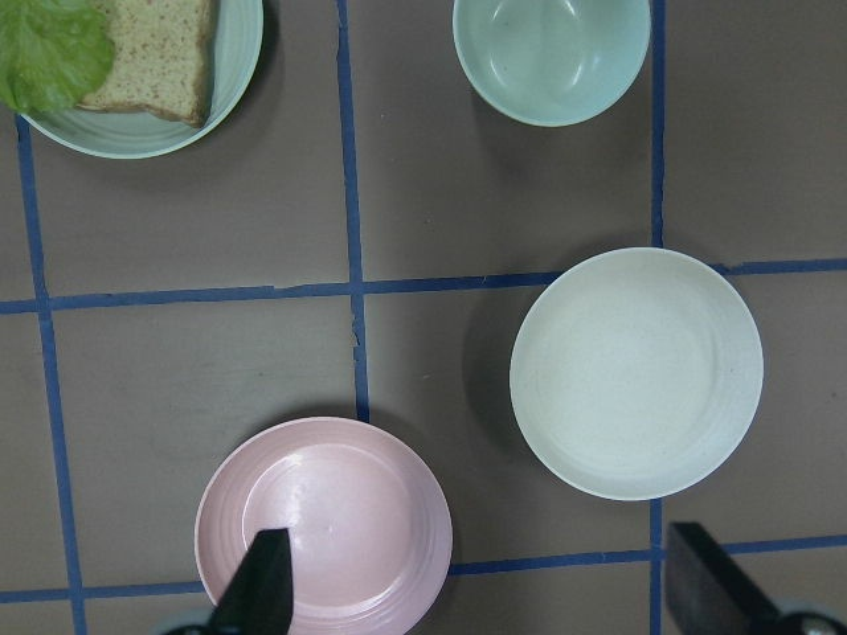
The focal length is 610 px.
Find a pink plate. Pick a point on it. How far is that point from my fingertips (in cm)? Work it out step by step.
Where the fingertips would meet: pixel (474, 539), depth ~ 16.0 cm
Pink plate: pixel (360, 503), depth ~ 51.0 cm
Ahead = object depth - fingertip depth = 51.0 - 16.0 = 35.0 cm
Right of the fingertips ~ -6.9 cm
Down from the fingertips ~ 9.7 cm
Distance = sqrt(ahead**2 + right**2 + down**2) = sqrt(35.0**2 + (-6.9)**2 + 9.7**2) = 37.0 cm
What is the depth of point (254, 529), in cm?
50.9
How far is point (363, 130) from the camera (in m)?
0.476
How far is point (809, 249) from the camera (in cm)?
50.5
